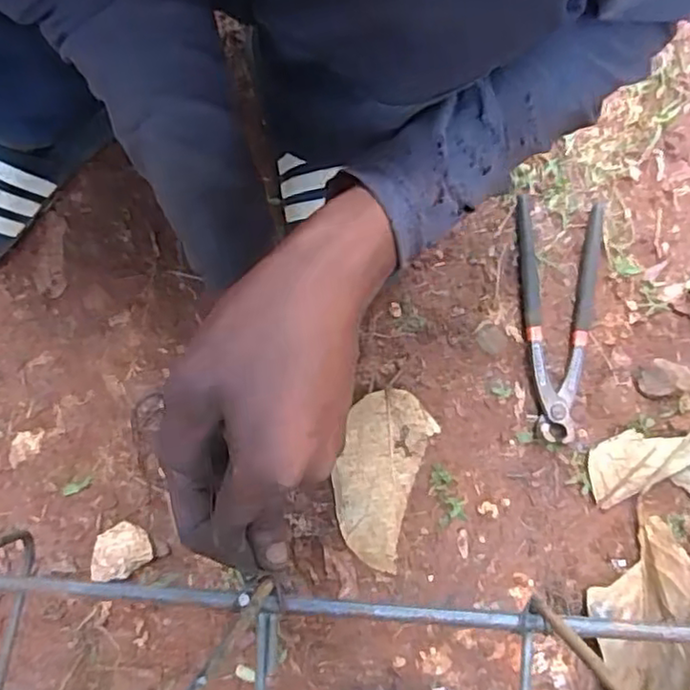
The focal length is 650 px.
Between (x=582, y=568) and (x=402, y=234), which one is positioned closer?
(x=402, y=234)

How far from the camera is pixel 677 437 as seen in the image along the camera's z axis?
1.827 feet

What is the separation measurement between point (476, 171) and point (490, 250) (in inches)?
11.84

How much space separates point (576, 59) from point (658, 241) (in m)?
0.331

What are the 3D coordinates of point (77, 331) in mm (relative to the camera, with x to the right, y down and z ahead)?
(-233, -12, 572)

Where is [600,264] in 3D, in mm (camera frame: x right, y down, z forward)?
(231, -73, 590)

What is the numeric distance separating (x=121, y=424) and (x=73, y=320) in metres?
0.102

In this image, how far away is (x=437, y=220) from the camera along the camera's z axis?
29.1cm

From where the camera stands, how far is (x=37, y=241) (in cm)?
58.7

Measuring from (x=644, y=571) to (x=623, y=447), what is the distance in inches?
3.92

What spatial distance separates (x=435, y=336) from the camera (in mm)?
584

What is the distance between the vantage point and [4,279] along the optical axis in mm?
586

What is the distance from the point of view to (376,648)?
21.03 inches

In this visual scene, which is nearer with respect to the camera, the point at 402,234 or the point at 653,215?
the point at 402,234

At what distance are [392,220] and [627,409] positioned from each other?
38.0cm

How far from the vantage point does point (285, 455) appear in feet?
0.866

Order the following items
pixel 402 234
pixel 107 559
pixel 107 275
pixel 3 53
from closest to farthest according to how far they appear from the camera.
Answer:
pixel 402 234
pixel 3 53
pixel 107 559
pixel 107 275

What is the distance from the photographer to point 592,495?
0.550 meters

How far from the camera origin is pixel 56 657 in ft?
1.750

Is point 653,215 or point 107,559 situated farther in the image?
point 653,215

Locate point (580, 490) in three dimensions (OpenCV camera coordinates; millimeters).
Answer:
(199, 123, 554)

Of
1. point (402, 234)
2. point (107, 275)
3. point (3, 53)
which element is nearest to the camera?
point (402, 234)

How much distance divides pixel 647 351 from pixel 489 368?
13.6 centimetres
